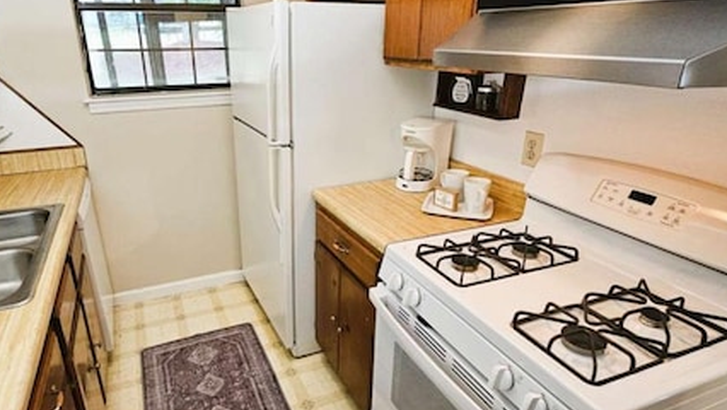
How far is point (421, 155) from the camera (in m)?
1.956
